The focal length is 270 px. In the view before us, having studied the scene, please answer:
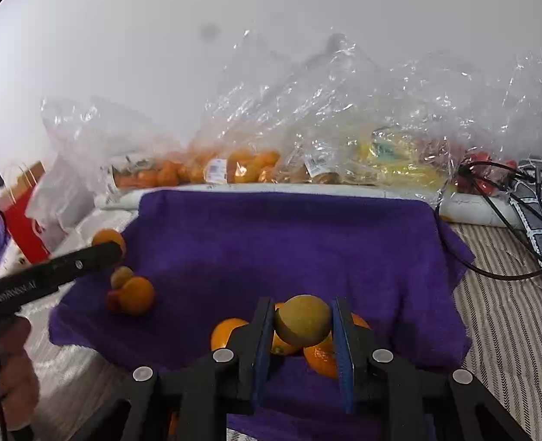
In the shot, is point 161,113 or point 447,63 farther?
point 161,113

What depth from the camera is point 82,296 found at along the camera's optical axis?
0.215 m

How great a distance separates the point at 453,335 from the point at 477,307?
7.9 cm

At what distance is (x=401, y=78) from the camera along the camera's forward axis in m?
0.261

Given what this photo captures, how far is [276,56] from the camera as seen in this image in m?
0.318

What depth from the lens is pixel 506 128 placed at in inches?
9.30

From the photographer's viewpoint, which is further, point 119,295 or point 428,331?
point 119,295

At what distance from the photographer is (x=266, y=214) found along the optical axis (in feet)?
0.938

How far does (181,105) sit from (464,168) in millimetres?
454

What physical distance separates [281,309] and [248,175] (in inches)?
10.78

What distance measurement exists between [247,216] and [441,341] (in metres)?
0.229

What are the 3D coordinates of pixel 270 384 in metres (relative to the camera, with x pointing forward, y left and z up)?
(0.146, 0.003, -0.103)

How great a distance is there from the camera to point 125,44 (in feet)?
1.308

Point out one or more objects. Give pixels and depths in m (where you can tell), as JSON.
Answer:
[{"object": "towel", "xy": [298, 237], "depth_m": 0.262}, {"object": "red paper bag", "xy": [23, 224]}, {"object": "brownish-yellow round fruit", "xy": [302, 318], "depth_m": 0.103}]

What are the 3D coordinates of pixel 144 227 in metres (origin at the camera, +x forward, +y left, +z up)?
(0.305, 0.158, -0.006)

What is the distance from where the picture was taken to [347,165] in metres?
0.285

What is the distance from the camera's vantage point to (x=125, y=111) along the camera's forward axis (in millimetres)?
374

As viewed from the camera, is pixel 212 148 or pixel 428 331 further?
pixel 212 148
